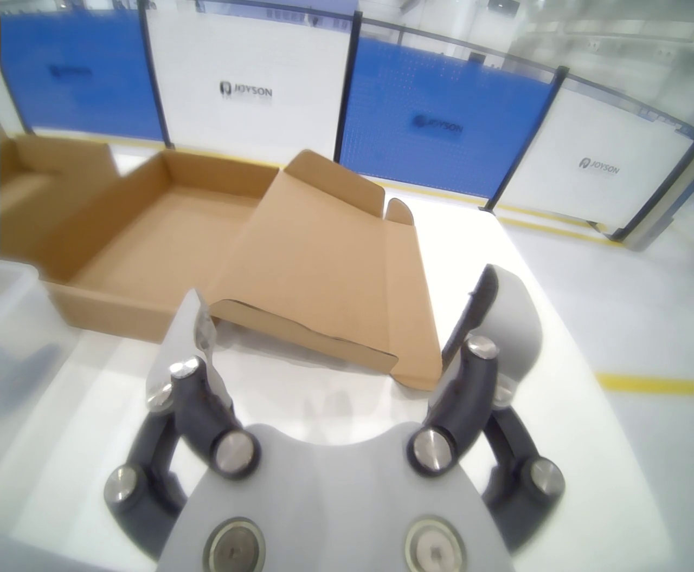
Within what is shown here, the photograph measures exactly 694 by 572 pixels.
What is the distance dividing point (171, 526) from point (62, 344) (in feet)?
1.050

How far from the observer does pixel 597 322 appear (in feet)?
5.539

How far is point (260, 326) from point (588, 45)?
2.831m

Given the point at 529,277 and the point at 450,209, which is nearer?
the point at 529,277

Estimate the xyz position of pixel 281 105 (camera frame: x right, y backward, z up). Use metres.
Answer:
(-0.462, -1.977, 1.311)

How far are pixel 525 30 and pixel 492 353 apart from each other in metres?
2.570

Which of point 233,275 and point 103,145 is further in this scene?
point 103,145

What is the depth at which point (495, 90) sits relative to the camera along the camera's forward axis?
183.6 centimetres

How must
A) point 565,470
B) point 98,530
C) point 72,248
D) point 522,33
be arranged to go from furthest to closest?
1. point 522,33
2. point 72,248
3. point 565,470
4. point 98,530

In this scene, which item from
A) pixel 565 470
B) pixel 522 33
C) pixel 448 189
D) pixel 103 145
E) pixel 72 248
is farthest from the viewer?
pixel 448 189

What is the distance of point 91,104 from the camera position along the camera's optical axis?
2.015m

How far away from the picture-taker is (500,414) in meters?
0.080

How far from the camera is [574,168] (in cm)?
220.4

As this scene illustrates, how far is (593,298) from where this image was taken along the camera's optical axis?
1856mm

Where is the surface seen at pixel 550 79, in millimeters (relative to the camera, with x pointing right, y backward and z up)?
(1537, -1762, 1440)

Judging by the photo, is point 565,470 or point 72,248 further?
point 72,248

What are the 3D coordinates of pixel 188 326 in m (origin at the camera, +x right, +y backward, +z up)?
(-0.055, -0.092, -0.018)

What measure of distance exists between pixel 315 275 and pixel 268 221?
0.329ft

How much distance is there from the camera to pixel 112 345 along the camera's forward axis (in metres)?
0.267

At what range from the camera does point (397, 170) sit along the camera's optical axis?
2.297 metres

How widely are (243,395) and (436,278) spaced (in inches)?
12.58

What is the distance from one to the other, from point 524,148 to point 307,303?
2.652 m

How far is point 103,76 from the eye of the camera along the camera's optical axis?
1.864m
